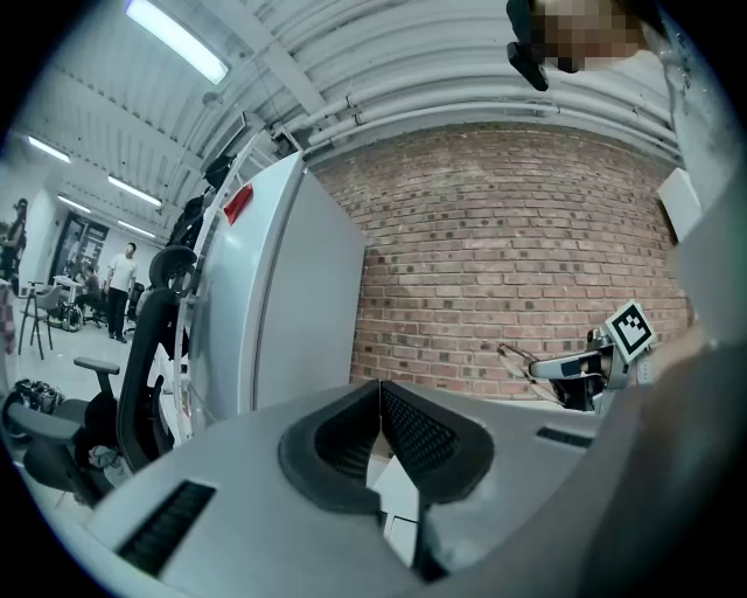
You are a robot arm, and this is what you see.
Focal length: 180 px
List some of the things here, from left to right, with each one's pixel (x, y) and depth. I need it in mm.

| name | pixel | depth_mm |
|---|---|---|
| red object | [237, 204] | 490 |
| white cabinet | [273, 319] | 428 |

